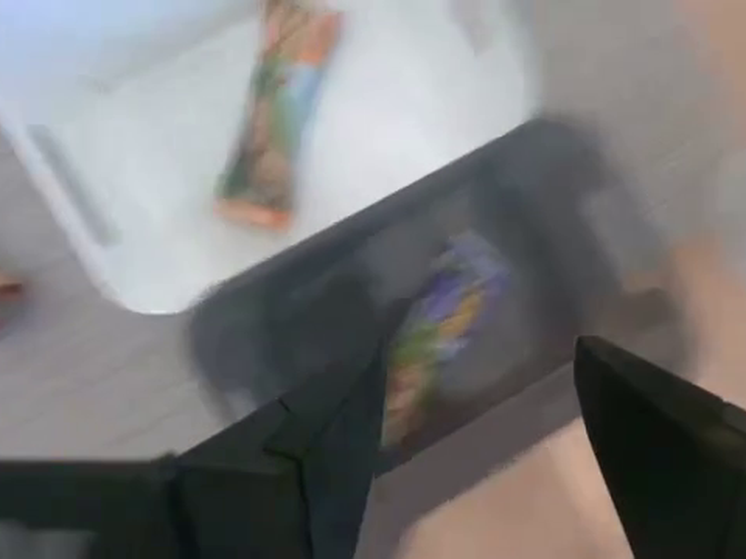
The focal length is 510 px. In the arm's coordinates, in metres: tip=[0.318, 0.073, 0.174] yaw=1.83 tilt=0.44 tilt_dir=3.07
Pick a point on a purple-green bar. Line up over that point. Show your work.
Purple-green bar: at (448, 317)
Where the gripper would land: (394, 332)
Gap right in the image ~ 0.027 m
Gap up in the image ~ 0.008 m
Image right, in the arm's axes = (cos(yaw), sin(yaw)) = (cos(1.83), sin(1.83)) = (-0.256, 0.967)
Image up, in the arm's axes = (-sin(yaw), cos(yaw)) = (-0.967, -0.256)
Move = gap right * image right + gap up * image up = 0.027 * (-0.256, 0.967) + 0.008 * (-0.967, -0.256) = (-0.015, 0.024) m
Target = tip + move = (0.318, 0.073) + (-0.015, 0.024) = (0.303, 0.097) m
Distance to move = sqrt((-0.015)**2 + 0.024**2) = 0.028 m
Lined up before moving (within 0.02 m)? 0.028 >= 0.02, so no
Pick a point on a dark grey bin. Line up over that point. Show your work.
Dark grey bin: at (550, 202)
Where the gripper would land: (394, 332)
Gap right in the image ~ 0.085 m
Gap up in the image ~ 0.072 m
Image right, in the arm's axes = (cos(yaw), sin(yaw)) = (cos(1.83), sin(1.83)) = (-0.256, 0.967)
Image up, in the arm's axes = (-sin(yaw), cos(yaw)) = (-0.967, -0.256)
Move = gap right * image right + gap up * image up = 0.085 * (-0.256, 0.967) + 0.072 * (-0.967, -0.256) = (-0.091, 0.064) m
Target = tip + move = (0.318, 0.073) + (-0.091, 0.064) = (0.227, 0.137) m
Distance to move = sqrt((-0.091)**2 + 0.064**2) = 0.111 m
Lined up before moving (within 0.02 m)? 0.111 >= 0.02, so no
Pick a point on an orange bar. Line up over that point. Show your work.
Orange bar: at (283, 107)
Where the gripper would land: (394, 332)
Gap right in the image ~ -0.058 m
Gap up in the image ~ 0.113 m
Image right, in the arm's axes = (cos(yaw), sin(yaw)) = (cos(1.83), sin(1.83)) = (-0.256, 0.967)
Image up, in the arm's axes = (-sin(yaw), cos(yaw)) = (-0.967, -0.256)
Move = gap right * image right + gap up * image up = -0.058 * (-0.256, 0.967) + 0.113 * (-0.967, -0.256) = (-0.094, -0.085) m
Target = tip + move = (0.318, 0.073) + (-0.094, -0.085) = (0.224, -0.012) m
Distance to move = sqrt((-0.094)**2 + (-0.085)**2) = 0.127 m
Lined up before moving (within 0.02 m)? 0.127 >= 0.02, so no
